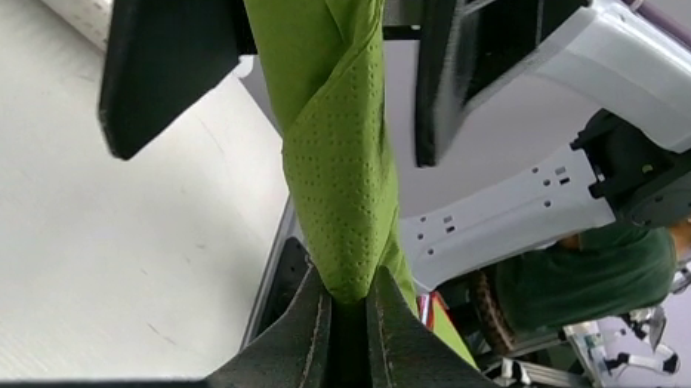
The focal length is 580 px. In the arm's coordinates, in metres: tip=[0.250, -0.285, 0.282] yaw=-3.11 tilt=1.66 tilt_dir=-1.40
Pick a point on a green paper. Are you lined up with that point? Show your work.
Green paper: pixel (352, 292)
Going straight down, the gripper lands: left of the image
Gap right in the image: about -0.015 m (measured parallel to the ground, though from here the point appears right of the landing spot)
Gap up in the image: about -0.020 m
Image right, in the arm's axes = (cos(yaw), sin(yaw)) = (cos(-3.11), sin(-3.11)) = (-1.000, -0.032)
Image up, in the arm's axes = (-sin(yaw), cos(yaw)) = (0.032, -1.000)
Move = gap right * image right + gap up * image up = -0.015 * (-1.000, -0.032) + (-0.020) * (0.032, -1.000) = (0.014, 0.020) m
New position = tip + move = (0.250, -0.285) + (0.014, 0.020) = (0.264, -0.265) m
Distance to move = sqrt(0.014^2 + 0.020^2) = 0.024 m
Lined up (within 0.02 m)? 0.024 >= 0.02, so no
